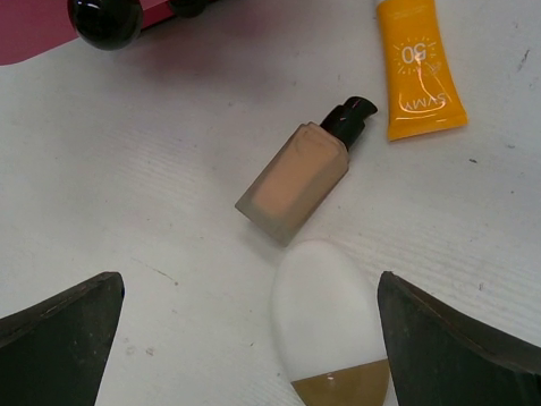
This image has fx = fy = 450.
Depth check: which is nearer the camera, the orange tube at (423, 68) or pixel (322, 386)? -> Pixel (322, 386)
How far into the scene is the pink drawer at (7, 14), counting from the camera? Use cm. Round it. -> 20 centimeters
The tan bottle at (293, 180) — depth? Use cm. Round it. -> 26 centimeters
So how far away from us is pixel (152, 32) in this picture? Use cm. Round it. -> 36 centimeters
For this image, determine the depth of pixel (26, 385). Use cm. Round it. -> 9 centimeters
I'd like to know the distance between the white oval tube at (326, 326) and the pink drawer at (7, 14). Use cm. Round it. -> 21 centimeters
